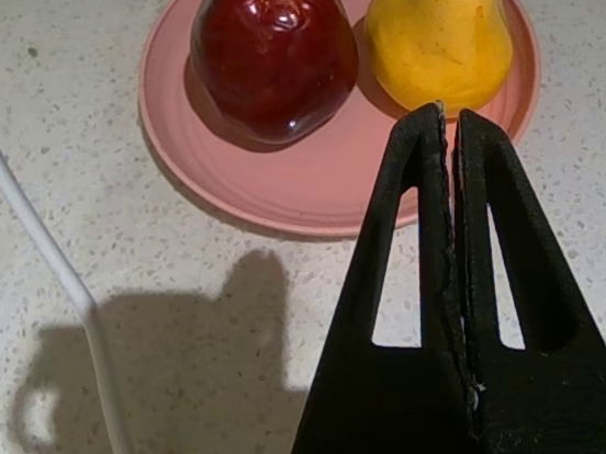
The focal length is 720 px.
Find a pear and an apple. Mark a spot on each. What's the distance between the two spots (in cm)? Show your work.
Pear: at (435, 20), depth ~ 31.6 cm
Apple: at (273, 55), depth ~ 30.3 cm
Offset in the image plane ~ 7.1 cm
Depth offset = 31.6 - 30.3 = 1.3 cm
Straight-line distance = sqrt(offset in the image plane**2 + depth offset**2) = sqrt(7.1**2 + 1.3**2) = 7.2 cm
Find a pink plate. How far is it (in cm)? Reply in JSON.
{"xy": [293, 190], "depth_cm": 35.0}
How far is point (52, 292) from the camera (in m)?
0.327
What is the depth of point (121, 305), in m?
0.324
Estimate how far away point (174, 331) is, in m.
0.318
